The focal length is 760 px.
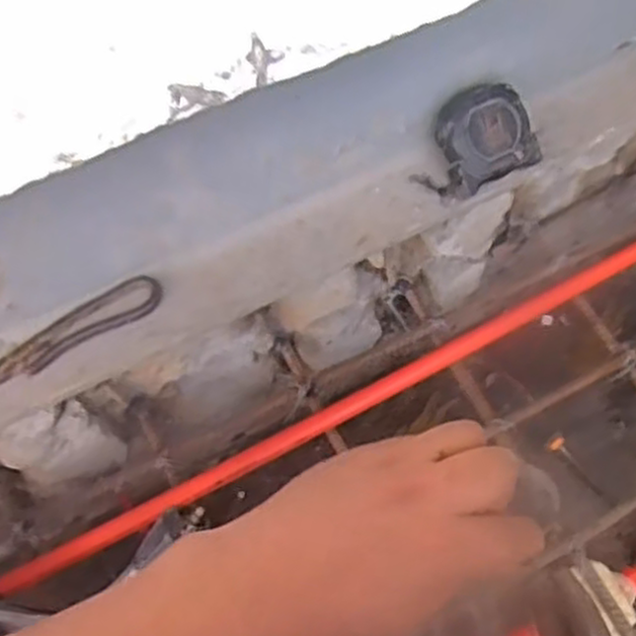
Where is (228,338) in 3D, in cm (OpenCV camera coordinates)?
(-8.6, 2.6, 82.2)

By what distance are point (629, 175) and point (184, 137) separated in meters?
0.561

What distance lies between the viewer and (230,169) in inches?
27.24

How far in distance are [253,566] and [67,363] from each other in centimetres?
44.0

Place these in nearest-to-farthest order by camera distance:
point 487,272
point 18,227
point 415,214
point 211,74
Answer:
point 211,74 < point 18,227 < point 415,214 < point 487,272

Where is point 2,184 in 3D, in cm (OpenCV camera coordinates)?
(-16.4, -6.6, 47.6)

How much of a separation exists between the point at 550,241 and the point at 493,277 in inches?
3.36

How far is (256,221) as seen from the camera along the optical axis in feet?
2.451

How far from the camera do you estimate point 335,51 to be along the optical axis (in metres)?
0.505

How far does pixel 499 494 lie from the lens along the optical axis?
13.14 inches

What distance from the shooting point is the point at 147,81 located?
472mm

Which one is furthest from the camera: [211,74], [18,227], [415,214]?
[415,214]

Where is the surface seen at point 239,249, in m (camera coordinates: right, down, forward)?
(-0.066, -0.057, 0.757)

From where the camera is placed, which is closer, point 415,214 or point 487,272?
point 415,214

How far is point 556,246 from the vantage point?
0.948m

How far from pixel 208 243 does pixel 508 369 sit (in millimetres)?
361

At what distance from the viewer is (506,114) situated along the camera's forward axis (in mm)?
713

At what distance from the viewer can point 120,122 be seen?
1.578 ft

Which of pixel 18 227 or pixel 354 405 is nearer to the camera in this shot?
pixel 18 227

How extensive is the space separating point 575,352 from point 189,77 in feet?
1.850

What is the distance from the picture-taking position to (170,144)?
648 mm

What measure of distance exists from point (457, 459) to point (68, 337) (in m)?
0.477

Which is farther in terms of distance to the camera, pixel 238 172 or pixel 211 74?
pixel 238 172
